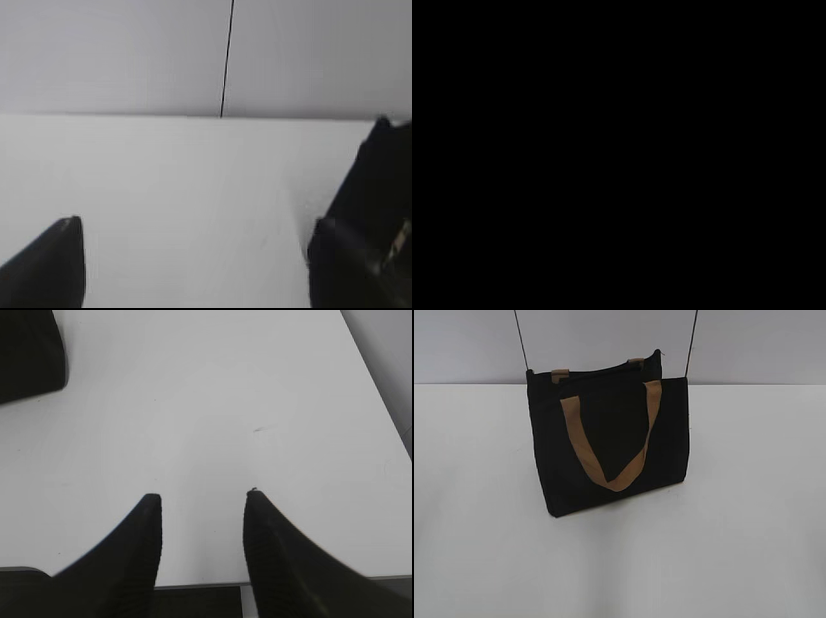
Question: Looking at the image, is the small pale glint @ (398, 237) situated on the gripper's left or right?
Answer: right

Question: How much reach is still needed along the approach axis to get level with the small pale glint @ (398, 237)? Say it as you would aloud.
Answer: two hundred fifteen millimetres

